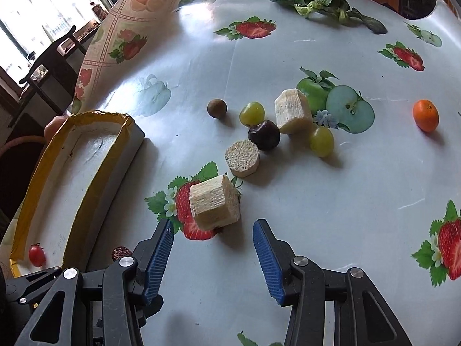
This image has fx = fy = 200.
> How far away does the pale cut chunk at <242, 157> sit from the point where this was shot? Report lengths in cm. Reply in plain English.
The pale cut chunk at <242, 157> is at a depth of 16.7 cm.
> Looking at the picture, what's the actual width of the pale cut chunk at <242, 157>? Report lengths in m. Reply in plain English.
The pale cut chunk at <242, 157> is approximately 0.029 m in width.
